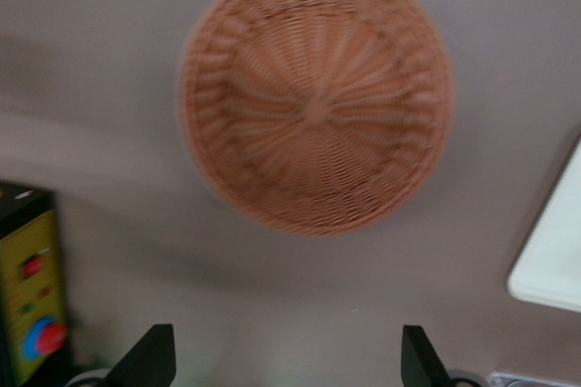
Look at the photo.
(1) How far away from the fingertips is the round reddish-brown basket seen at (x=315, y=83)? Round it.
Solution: 35 cm.
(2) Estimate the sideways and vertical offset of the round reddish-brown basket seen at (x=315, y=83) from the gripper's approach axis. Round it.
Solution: 1 cm right, 15 cm up.
